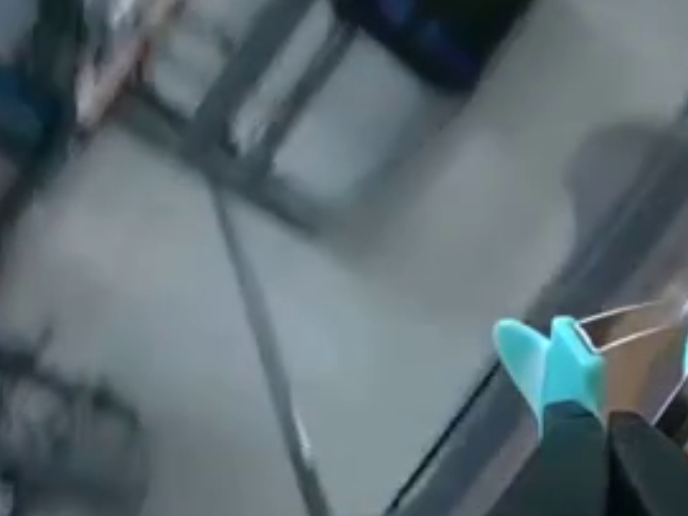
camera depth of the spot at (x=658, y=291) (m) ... 0.36
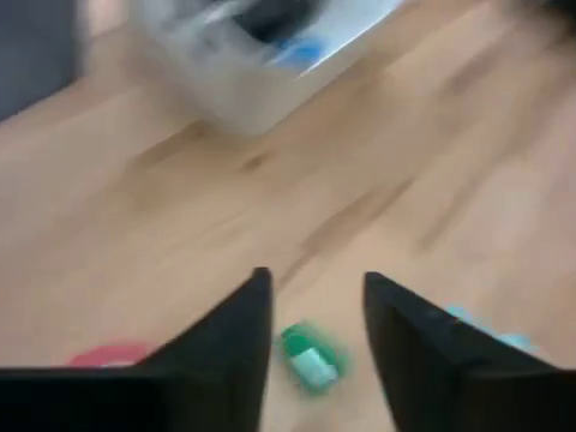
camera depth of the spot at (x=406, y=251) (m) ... 0.32
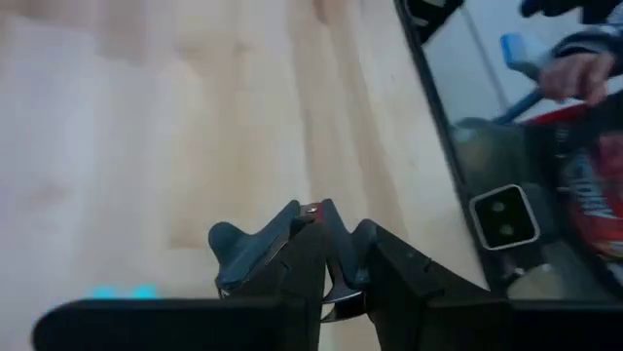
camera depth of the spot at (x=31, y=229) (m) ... 0.17
